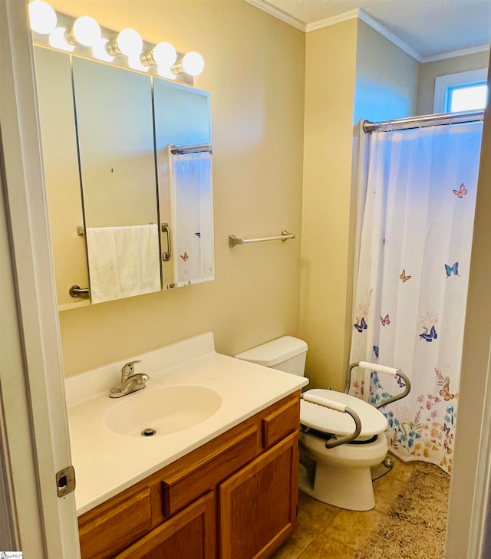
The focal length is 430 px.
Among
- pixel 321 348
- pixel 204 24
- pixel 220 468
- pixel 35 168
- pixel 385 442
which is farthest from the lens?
pixel 321 348

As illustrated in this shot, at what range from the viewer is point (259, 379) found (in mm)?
1786

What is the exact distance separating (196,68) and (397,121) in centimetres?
114

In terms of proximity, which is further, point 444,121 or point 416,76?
point 416,76

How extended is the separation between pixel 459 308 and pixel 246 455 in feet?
4.58

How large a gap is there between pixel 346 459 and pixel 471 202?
1413 millimetres

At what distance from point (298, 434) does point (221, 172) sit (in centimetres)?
122

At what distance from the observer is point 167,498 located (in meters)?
1.27

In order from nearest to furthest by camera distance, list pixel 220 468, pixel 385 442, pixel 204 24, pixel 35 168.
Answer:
pixel 35 168 → pixel 220 468 → pixel 204 24 → pixel 385 442

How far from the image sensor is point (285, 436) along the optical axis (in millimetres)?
1763

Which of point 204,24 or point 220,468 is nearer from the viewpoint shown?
point 220,468

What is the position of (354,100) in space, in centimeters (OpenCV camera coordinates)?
(58, -95, 229)

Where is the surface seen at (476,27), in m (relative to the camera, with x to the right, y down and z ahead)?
(1.27, -1.39, 2.38)

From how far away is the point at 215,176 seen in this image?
6.53ft

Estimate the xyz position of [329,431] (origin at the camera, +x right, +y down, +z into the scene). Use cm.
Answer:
(39, 71, 202)

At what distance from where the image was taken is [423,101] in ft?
9.66

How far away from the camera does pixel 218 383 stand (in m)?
1.76

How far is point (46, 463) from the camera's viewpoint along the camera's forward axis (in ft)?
2.60

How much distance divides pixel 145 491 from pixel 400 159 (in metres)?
2.02

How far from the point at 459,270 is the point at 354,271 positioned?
547 millimetres

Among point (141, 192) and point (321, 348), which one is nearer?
point (141, 192)

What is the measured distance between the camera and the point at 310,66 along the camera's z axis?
2408 mm

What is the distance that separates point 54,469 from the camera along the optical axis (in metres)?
0.81
